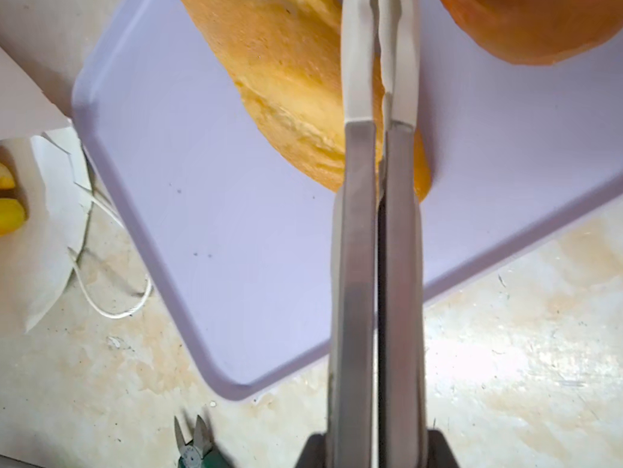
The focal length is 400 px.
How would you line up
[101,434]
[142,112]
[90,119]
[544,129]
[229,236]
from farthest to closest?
[101,434], [90,119], [142,112], [229,236], [544,129]

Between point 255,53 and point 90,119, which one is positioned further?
point 90,119

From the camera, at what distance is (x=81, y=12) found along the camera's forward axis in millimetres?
350

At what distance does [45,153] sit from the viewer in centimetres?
41.7

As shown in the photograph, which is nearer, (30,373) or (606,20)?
(606,20)

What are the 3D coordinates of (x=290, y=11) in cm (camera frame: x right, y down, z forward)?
(-0.8, -9.4, 18.5)

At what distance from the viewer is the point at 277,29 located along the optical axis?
0.185 meters

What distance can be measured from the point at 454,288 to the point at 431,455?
131 millimetres

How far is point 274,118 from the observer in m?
0.202

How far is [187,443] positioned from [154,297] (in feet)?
0.389

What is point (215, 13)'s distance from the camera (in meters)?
0.202

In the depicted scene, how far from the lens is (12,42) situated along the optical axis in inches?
16.28

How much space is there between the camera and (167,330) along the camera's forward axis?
14.31 inches

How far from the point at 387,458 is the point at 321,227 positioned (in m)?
0.186

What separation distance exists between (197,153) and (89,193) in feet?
0.471

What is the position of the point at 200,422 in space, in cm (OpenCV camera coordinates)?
(-8.7, 14.4, 34.7)

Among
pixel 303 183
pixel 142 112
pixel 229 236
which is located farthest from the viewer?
pixel 142 112

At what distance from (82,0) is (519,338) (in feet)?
1.287

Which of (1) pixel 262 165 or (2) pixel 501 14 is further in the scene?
(1) pixel 262 165

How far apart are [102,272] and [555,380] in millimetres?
382

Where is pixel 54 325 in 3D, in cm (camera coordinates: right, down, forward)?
(-26.7, 9.0, 47.2)

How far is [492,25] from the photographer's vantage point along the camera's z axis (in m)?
0.147

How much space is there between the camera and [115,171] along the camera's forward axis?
14.09 inches
